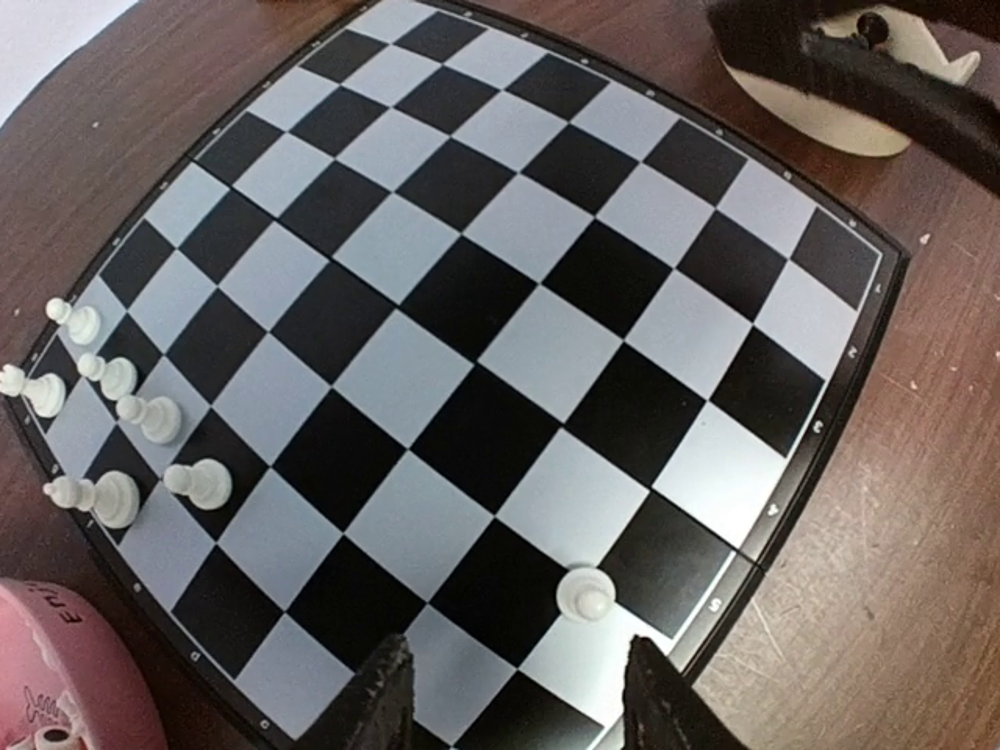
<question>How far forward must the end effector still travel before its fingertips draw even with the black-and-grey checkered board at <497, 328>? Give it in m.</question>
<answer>About 0.090 meters</answer>
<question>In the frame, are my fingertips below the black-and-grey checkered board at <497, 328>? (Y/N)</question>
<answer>Y</answer>
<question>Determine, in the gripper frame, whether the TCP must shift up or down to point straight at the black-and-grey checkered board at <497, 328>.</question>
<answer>Up</answer>
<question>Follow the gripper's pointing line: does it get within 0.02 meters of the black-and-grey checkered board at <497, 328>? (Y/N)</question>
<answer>N</answer>
